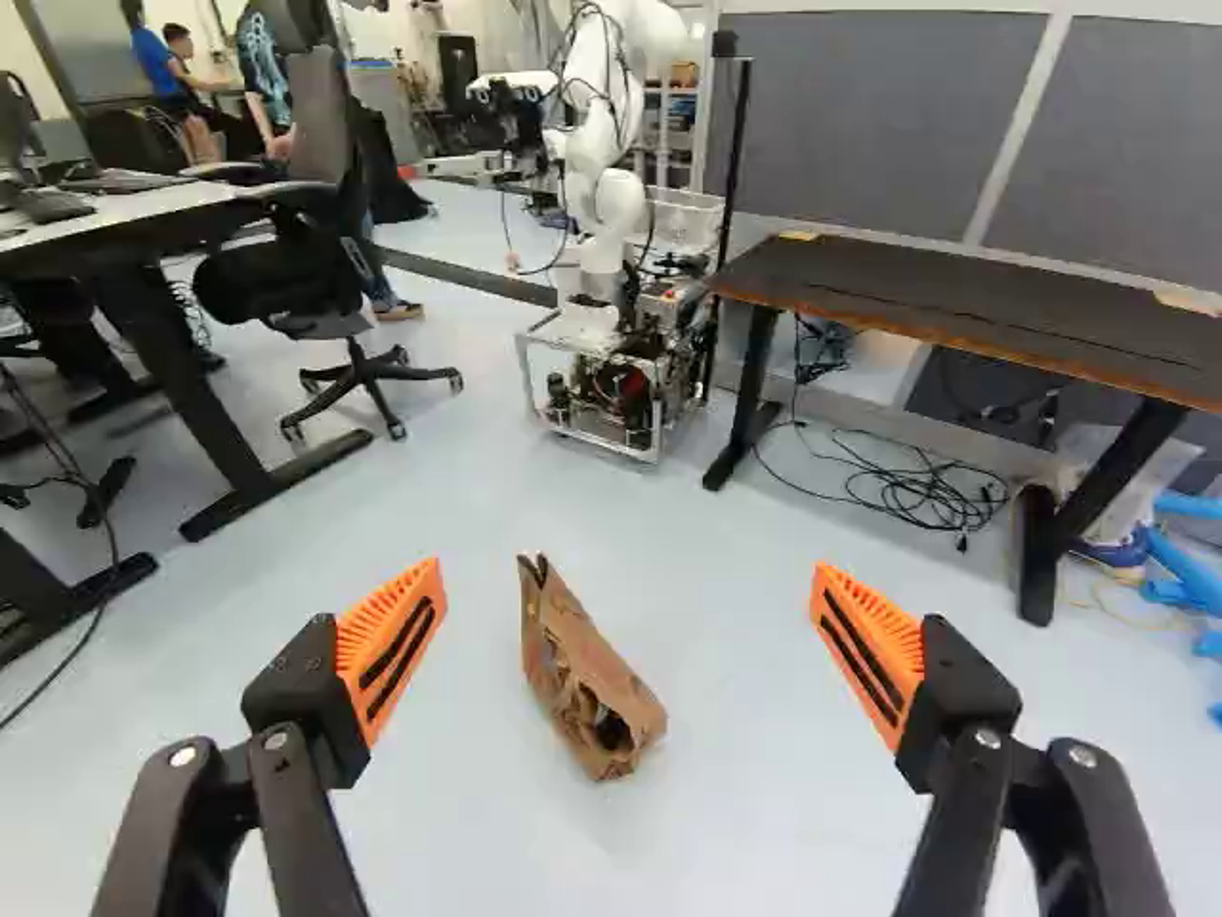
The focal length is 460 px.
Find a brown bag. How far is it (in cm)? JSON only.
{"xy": [589, 677], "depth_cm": 71.6}
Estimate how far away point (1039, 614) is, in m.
1.10
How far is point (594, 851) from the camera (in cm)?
78.1
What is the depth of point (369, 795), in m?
0.83
